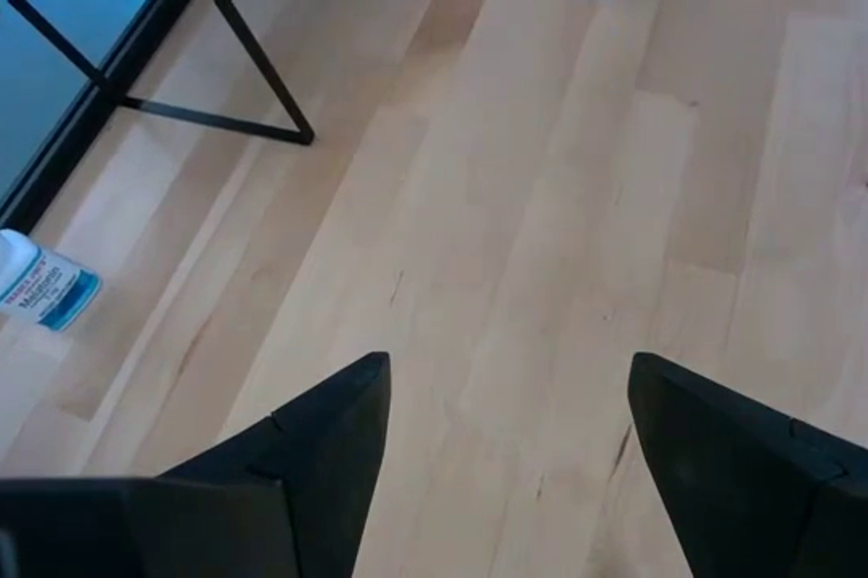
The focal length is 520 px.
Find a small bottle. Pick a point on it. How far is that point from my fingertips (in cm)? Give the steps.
Where the fingertips would meet: pixel (509, 384), depth ≈ 11.0 cm
Small bottle: pixel (8, 273), depth ≈ 33.0 cm
Ahead = object depth − fingertip depth = 33.0 − 11.0 = 22.0 cm
Right of the fingertips ≈ -30.0 cm
Down from the fingertips ≈ -3.2 cm
Straight-line distance = √(ahead² + right² + down²) = √(22.0² + (-30.0)² + (-3.2)²) = 37.3 cm
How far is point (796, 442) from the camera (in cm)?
6.6
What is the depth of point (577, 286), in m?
0.334
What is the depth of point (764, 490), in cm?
6.4
